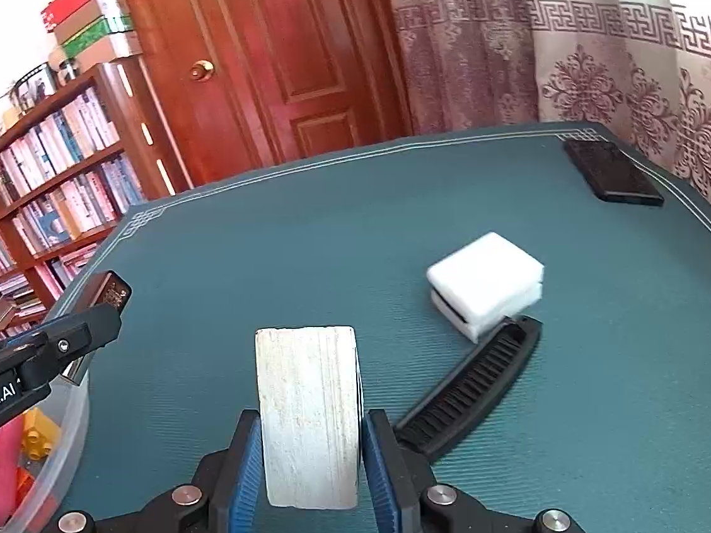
Operator: Tapping the white block at pixel [307, 368] on its left side as the camera sees it: will that move the white block at pixel [307, 368] away from the black comb?
Robot: no
Operator: If I poke the black comb on its right side, will it slide toward the centre of the photo?
Robot: yes
Operator: In a depth map from this camera where larger values mean farther, would the white block at pixel [307, 368] have a smaller value than the black comb?
Robot: yes
Operator: If the camera may only move in a straight line, which of the white block at pixel [307, 368] or the black comb is the longer trip to bump?
Robot: the black comb
